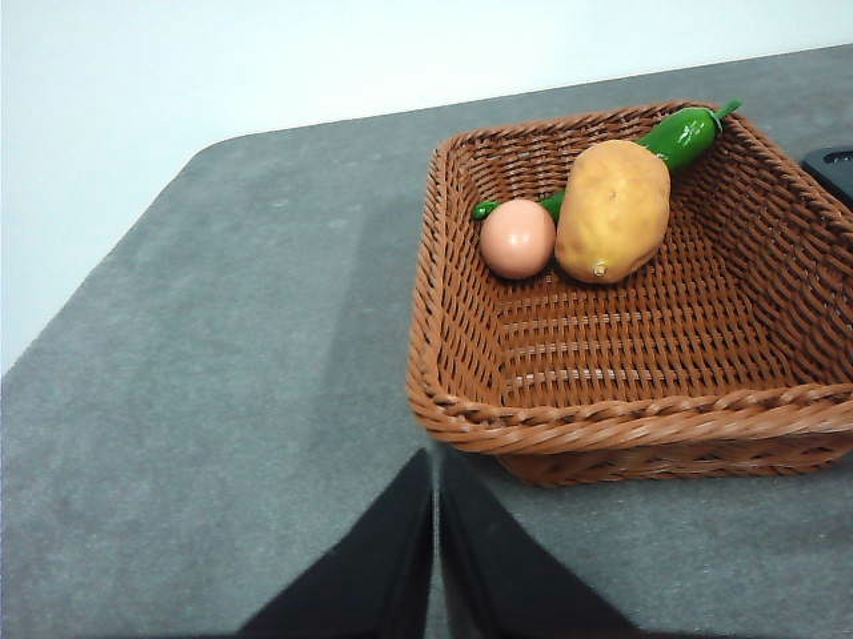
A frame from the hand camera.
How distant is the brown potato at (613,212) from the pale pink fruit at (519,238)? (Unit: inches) 2.1 inches.
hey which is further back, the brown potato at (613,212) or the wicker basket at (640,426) The brown potato.
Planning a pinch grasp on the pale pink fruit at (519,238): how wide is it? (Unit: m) 0.042 meters.
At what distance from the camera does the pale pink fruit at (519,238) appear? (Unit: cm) 33.5 centimeters.
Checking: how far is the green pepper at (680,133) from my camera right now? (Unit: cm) 37.3 centimeters.
